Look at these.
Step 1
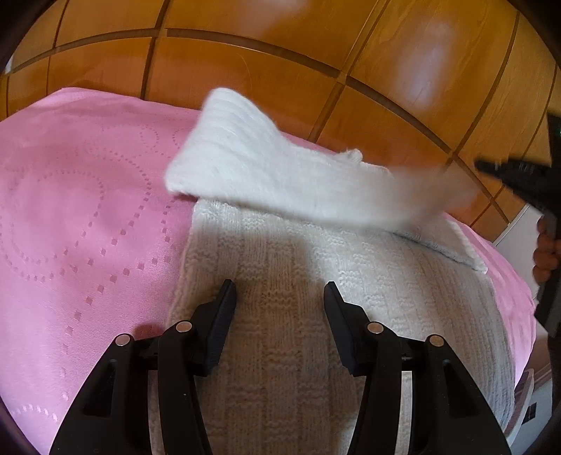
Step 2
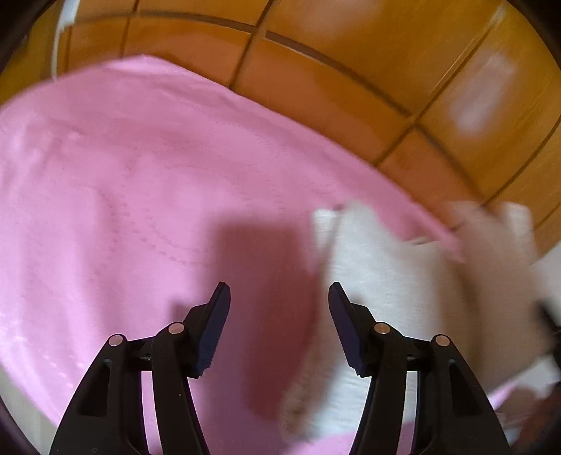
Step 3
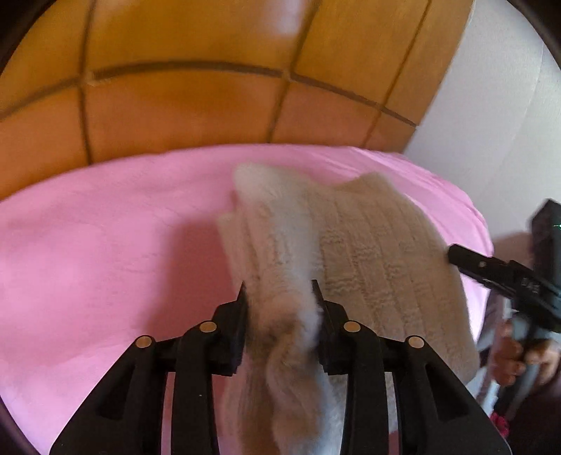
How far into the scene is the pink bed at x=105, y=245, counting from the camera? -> 170 mm.
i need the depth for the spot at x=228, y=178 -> 310 mm.
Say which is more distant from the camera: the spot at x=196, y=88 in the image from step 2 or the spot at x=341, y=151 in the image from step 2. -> The spot at x=341, y=151 in the image from step 2.
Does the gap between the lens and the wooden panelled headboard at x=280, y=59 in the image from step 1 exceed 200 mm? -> Yes.
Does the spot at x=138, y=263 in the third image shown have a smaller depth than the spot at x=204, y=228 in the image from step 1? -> No.
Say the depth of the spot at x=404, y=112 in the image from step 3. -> 595 mm.
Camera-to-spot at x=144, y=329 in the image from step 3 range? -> 137 mm.
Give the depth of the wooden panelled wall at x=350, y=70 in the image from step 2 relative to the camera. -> 314 mm.
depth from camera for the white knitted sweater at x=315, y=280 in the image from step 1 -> 143 mm.
